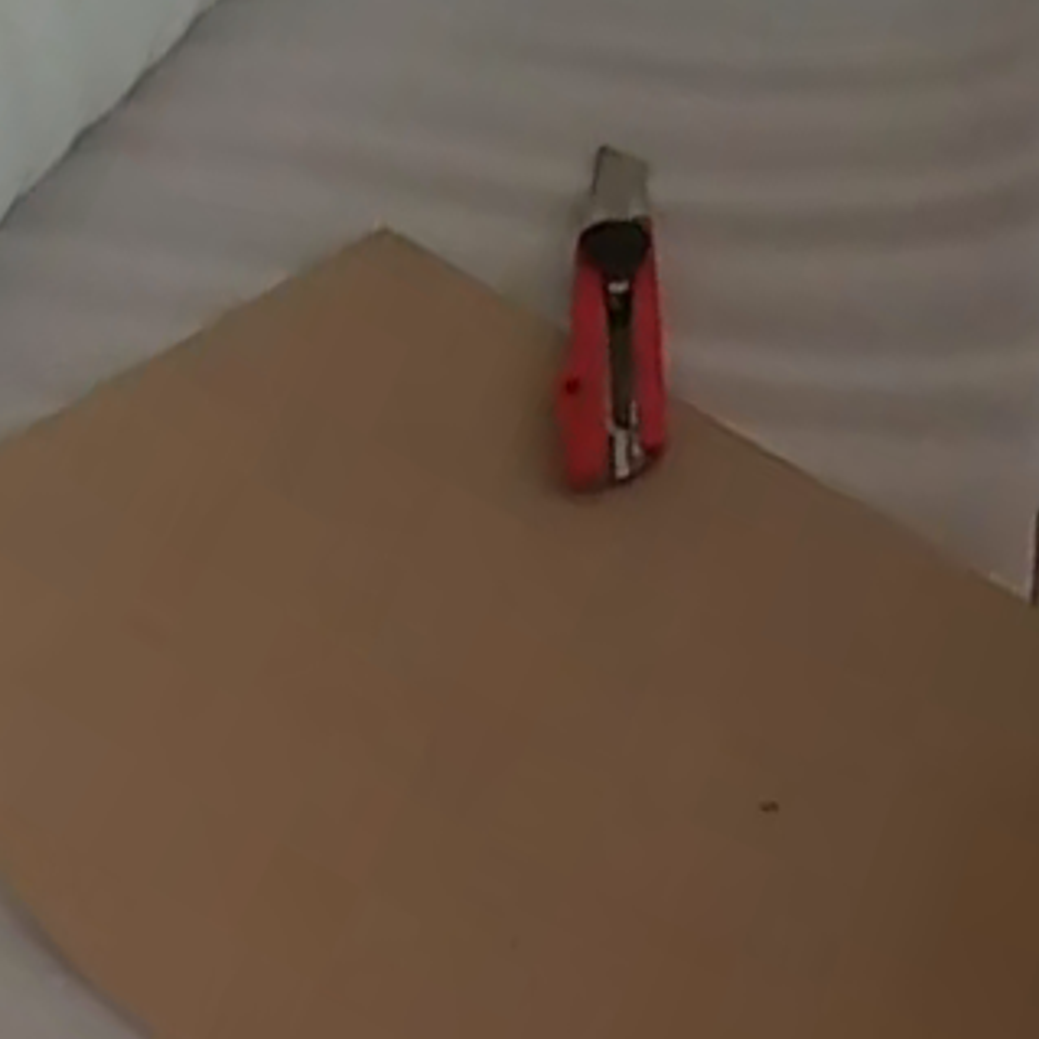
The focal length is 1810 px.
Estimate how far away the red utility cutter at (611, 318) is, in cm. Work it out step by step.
Edges: (608, 146), (608, 488)
Real size across the line of sight ≈ 10.8 cm
Size in the image = 488 - 146 = 342 px
Depth = focal length × real size / size in the image = 1810 × 10.8 / 342 = 57.2 cm
